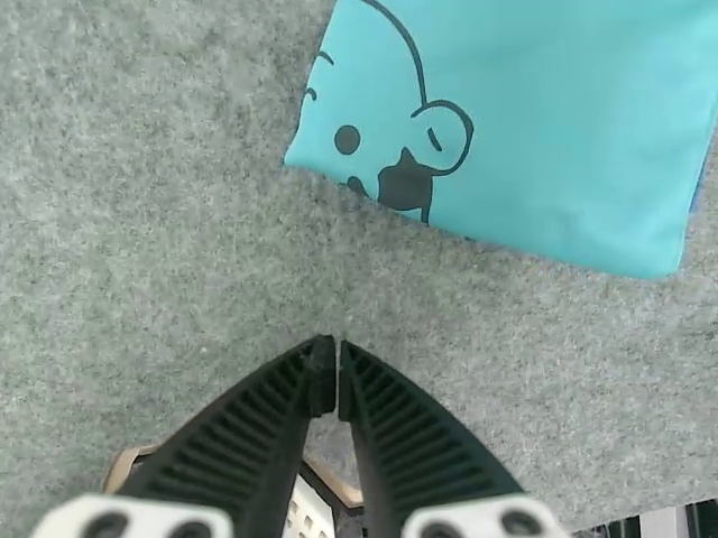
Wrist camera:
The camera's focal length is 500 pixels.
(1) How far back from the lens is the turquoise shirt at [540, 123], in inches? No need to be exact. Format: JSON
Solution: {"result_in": 7}
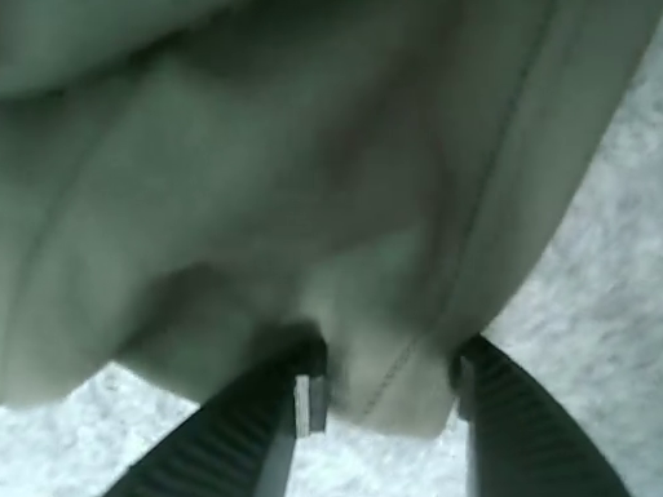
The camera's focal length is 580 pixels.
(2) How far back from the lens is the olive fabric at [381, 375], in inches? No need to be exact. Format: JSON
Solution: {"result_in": 5}
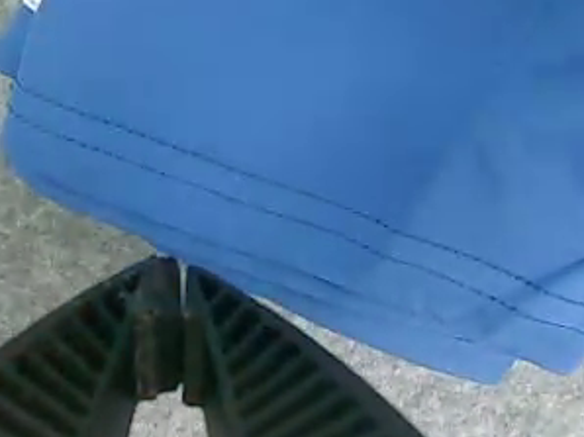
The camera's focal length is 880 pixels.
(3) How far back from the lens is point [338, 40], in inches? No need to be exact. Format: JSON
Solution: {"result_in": 7}
